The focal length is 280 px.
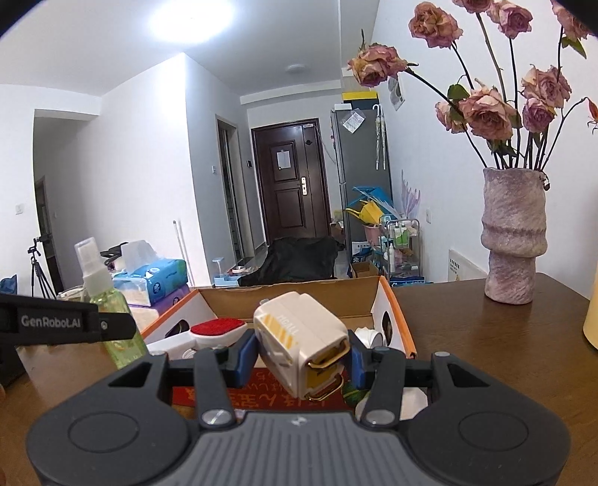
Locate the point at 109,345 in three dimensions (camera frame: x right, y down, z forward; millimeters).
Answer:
(-137, 54, 161)

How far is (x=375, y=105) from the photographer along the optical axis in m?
2.593

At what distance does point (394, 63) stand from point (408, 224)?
1.743m

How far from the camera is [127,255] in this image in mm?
450

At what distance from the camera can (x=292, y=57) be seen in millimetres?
2843

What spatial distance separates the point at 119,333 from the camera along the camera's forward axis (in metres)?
0.146

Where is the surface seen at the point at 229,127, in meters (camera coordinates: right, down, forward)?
(-1.050, -2.118, 3.655)

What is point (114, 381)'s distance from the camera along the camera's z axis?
6.6 cm

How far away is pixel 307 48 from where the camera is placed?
2618 mm

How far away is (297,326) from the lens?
123mm

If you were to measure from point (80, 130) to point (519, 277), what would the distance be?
4.416m

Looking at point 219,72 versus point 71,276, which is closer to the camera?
point 219,72

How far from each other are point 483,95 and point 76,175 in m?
4.252

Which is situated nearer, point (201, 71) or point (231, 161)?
point (201, 71)

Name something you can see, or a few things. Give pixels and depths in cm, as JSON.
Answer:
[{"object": "mottled vase", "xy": [514, 232], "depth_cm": 36.2}, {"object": "cream travel adapter", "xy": [299, 338], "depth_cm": 11.7}]

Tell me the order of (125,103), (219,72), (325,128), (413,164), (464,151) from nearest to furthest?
(464,151), (413,164), (125,103), (219,72), (325,128)

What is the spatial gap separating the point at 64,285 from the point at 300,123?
4.836 metres

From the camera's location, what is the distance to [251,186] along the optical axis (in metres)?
4.467
